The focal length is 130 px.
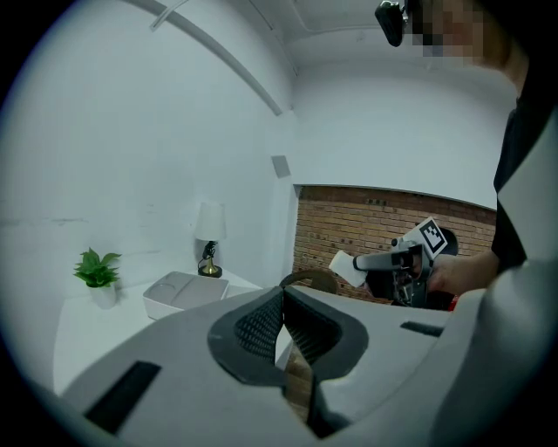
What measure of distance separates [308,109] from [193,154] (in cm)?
131.9

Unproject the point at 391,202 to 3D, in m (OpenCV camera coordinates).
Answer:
(1.046, -0.196, 1.023)

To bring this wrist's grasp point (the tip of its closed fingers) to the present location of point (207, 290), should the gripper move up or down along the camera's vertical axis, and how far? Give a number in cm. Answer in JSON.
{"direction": "down", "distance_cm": 18.0}

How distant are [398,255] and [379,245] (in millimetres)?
1200

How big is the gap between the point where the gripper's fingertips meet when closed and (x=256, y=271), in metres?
1.19

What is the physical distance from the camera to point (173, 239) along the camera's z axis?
543 millimetres

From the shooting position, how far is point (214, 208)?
22.78 inches

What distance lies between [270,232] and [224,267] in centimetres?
59.7

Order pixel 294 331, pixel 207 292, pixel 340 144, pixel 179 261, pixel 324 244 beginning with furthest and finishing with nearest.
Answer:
pixel 324 244, pixel 340 144, pixel 179 261, pixel 207 292, pixel 294 331

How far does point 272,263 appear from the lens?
4.421 feet

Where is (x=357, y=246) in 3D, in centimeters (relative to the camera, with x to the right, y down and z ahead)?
(76.7, 23.5, 118.1)

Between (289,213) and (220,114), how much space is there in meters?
1.01

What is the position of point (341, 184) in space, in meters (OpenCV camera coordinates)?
(0.550, -0.343, 1.098)

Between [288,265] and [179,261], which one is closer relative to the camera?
[179,261]

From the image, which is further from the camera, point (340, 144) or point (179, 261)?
point (340, 144)

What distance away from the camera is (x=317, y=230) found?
137.0 cm

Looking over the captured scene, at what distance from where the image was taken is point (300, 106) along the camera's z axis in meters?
1.21

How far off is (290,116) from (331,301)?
1.52 metres

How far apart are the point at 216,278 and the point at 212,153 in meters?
0.67

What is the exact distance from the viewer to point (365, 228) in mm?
1146

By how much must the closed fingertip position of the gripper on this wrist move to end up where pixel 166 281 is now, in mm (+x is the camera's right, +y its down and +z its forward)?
(-423, 163, 263)

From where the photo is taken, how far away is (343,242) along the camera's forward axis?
1245 mm

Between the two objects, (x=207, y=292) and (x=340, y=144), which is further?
(x=340, y=144)

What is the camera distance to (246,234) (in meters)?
1.02

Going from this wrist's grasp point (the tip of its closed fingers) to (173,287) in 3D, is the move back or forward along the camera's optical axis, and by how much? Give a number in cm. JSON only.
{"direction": "forward", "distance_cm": 24.3}

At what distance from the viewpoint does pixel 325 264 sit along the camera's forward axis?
1337 mm

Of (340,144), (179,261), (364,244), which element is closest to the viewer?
(179,261)
